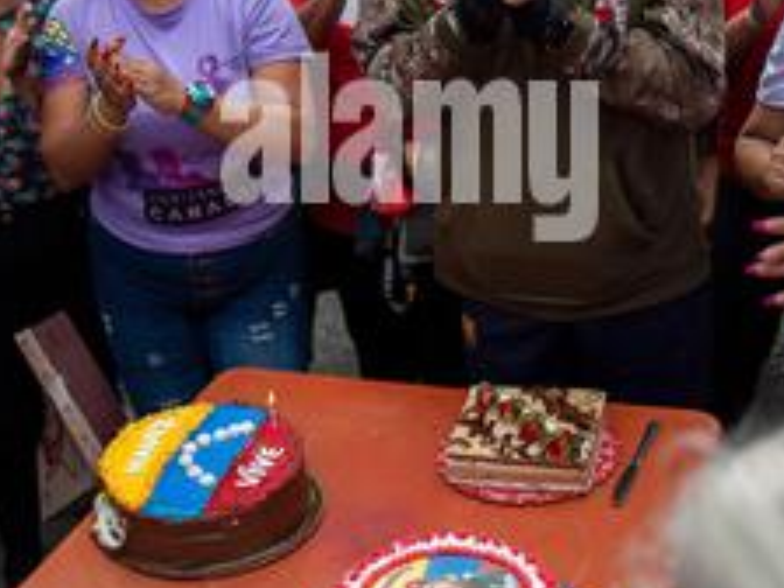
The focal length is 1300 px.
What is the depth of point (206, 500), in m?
2.21
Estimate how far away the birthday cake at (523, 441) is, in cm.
237.7
